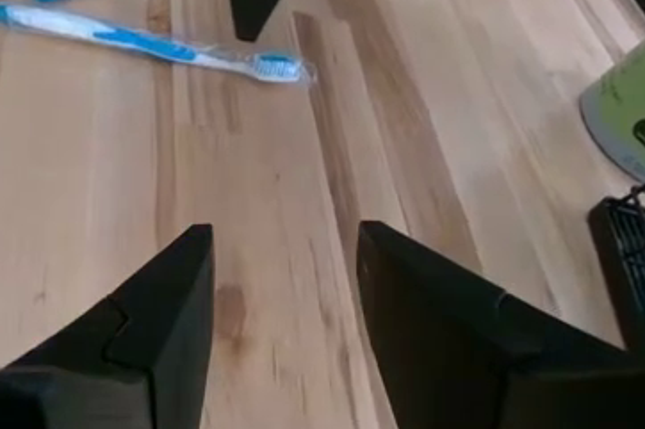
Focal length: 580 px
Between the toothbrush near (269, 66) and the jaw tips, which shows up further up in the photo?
The toothbrush near (269, 66).
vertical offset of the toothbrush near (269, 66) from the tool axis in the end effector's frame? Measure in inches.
1 in down.
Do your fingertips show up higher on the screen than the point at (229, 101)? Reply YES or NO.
NO.
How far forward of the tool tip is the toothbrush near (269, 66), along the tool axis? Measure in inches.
10 in forward.
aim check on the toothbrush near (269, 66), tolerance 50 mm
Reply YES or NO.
YES
